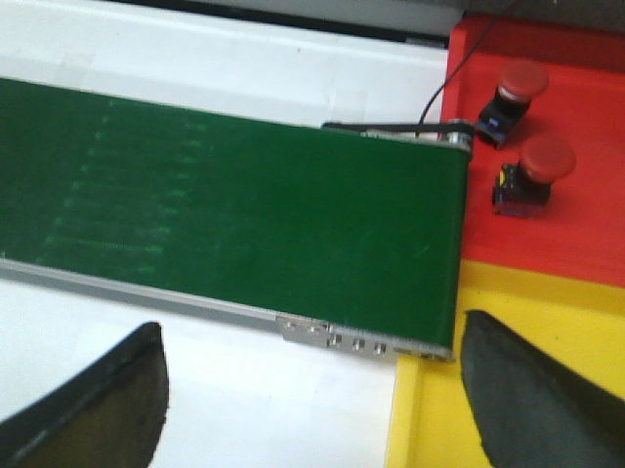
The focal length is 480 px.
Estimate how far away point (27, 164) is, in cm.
35.7
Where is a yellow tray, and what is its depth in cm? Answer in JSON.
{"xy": [571, 317], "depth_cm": 36.5}
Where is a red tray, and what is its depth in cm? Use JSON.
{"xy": [576, 241], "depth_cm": 39.1}
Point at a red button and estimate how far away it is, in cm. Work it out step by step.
Position in the image: (548, 158)
Edges: (524, 169), (569, 146)
Span in pixels = √((569 - 524)² + (169 - 146)²) = 51 px
Real span ≈ 3.5 cm
Depth = focal length · real span / span in pixels = 480 · 3.5 / 51 = 32.9 cm
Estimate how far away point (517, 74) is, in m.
0.37
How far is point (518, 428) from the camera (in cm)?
8.8
